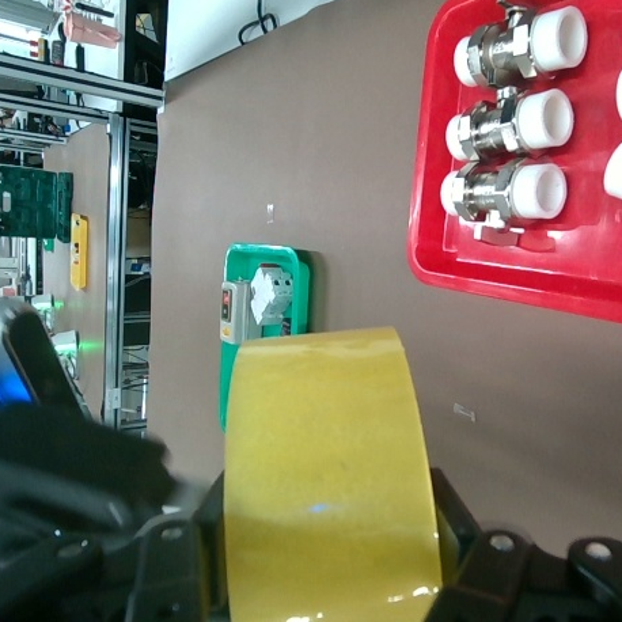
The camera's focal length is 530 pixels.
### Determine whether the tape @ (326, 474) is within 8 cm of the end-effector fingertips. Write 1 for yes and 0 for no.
1

